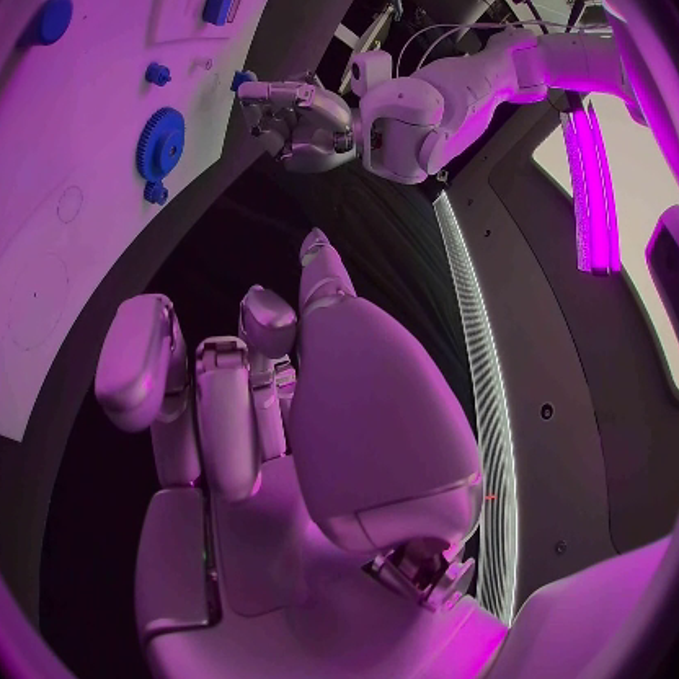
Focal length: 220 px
Query: Which is the far one, pixel (160, 119) or pixel (457, 203)?
Result: pixel (457, 203)
Query: What's the camera's distance to pixel (431, 230)?
Result: about 208.7 cm
Query: For this image, determine the depth of pixel (276, 185).
Result: about 87.1 cm
